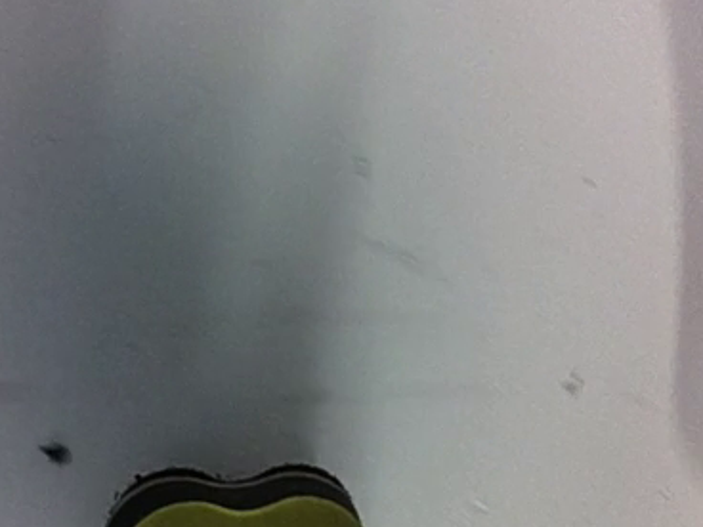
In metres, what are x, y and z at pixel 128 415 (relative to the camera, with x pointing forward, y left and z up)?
(0.099, 0.036, -0.025)

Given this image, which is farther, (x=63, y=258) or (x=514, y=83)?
(x=514, y=83)

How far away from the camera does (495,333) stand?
0.408 feet

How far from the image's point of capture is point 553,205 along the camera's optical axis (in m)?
0.132

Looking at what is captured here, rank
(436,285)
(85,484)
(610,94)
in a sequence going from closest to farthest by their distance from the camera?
1. (85,484)
2. (436,285)
3. (610,94)

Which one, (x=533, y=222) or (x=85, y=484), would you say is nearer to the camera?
(x=85, y=484)

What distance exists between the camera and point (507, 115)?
0.425ft

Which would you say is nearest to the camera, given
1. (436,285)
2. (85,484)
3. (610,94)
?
(85,484)

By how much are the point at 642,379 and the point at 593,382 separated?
16 mm

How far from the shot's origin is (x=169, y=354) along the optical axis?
10.2 centimetres

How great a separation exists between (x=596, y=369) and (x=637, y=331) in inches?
0.59

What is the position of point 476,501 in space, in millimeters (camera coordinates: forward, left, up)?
(121, -26, -46)

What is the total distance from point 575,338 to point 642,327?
0.021 meters

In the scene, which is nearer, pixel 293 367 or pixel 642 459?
pixel 293 367

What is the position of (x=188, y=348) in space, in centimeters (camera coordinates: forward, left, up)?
(10.3, 2.7, -1.4)

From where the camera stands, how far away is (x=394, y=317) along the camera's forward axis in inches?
4.60

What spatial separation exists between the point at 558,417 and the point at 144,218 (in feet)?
0.297

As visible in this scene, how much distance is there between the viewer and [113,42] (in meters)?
0.103

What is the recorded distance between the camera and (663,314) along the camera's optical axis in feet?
0.467

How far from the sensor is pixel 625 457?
13.6 cm

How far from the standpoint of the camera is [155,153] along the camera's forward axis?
0.104m

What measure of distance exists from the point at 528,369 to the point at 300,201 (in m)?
0.056
